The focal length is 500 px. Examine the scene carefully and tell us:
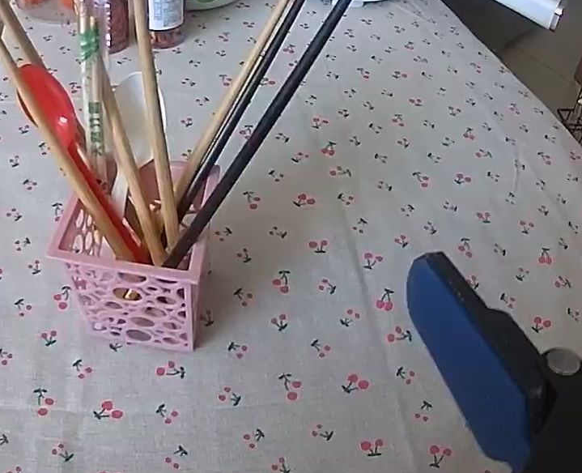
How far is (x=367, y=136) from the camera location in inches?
17.83

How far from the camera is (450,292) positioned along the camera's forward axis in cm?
10.0

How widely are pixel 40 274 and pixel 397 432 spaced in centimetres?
26.2

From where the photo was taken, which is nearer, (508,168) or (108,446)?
(108,446)

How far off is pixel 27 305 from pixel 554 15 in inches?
23.07

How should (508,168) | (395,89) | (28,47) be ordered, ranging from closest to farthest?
(28,47) → (508,168) → (395,89)

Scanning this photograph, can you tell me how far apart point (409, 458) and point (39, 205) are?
32.4 centimetres

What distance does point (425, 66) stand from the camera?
21.08 inches

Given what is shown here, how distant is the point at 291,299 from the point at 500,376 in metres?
0.266

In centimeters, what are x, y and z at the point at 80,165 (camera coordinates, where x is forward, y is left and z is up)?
(24.1, 10.9, 3.5)

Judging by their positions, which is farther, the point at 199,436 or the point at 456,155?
the point at 456,155

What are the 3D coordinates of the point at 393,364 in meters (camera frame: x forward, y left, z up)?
(0.322, -0.070, -0.087)

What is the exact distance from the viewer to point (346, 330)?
1.098ft

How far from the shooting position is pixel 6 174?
366 mm

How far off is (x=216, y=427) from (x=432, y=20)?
0.554 meters

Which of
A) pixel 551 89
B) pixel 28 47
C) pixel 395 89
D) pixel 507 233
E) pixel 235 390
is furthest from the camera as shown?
pixel 551 89

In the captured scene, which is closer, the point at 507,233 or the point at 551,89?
the point at 507,233

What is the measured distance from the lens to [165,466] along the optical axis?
0.263 m

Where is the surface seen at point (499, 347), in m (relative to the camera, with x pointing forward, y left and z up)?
(0.085, -0.039, -0.022)

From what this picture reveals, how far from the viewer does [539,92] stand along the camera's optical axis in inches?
41.98

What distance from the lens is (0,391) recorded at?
0.266 m

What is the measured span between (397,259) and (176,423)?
0.195 metres

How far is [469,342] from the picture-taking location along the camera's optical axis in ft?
0.301
